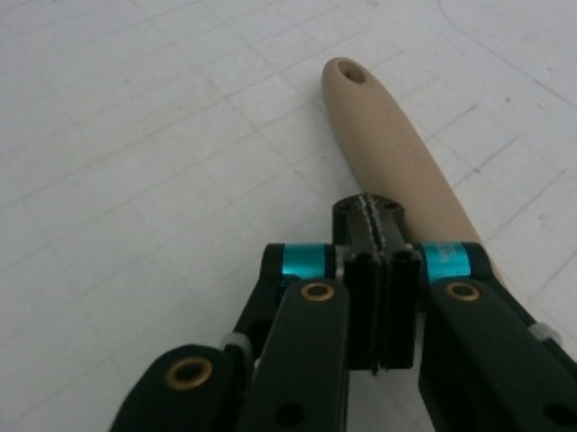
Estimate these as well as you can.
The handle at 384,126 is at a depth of 10.2 centimetres.
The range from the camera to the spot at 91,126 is 13.9 centimetres.
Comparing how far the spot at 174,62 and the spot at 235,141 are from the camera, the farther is the spot at 174,62.
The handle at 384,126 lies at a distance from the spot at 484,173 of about 4.6 centimetres.
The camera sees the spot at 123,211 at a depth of 12.2 centimetres.
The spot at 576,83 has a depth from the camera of 14.6 centimetres.
